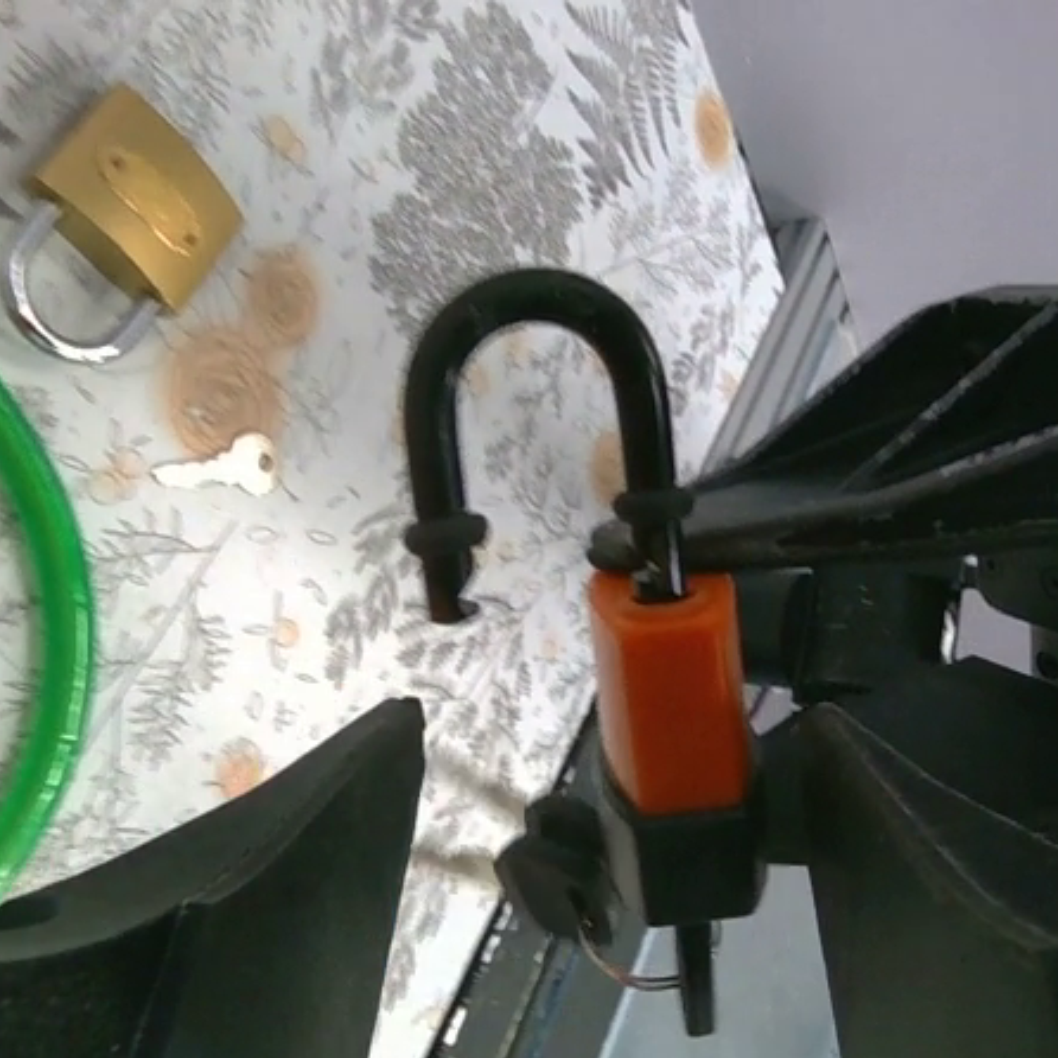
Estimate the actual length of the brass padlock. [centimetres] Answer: It's 6.9 cm long.
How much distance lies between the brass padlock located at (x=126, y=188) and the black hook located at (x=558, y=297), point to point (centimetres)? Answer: About 20.6 cm.
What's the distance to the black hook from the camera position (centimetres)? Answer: 11.6 cm from the camera.
